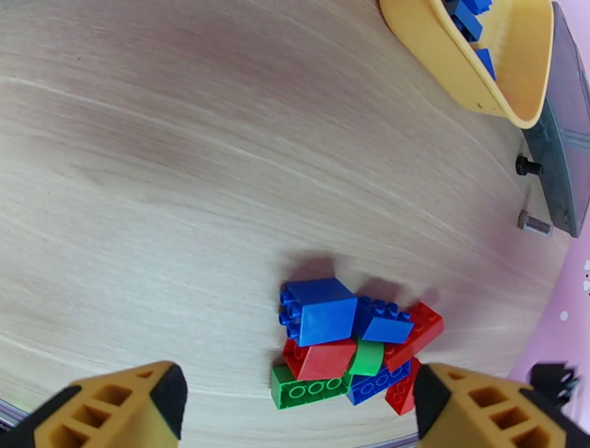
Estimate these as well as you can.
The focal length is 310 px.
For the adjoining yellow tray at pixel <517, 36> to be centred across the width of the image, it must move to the left.
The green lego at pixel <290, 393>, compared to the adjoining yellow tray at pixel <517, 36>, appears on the left side in the image.
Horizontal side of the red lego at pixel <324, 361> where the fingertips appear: left
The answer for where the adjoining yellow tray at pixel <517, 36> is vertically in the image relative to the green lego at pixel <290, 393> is up.
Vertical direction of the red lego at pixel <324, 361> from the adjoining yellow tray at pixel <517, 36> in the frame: down
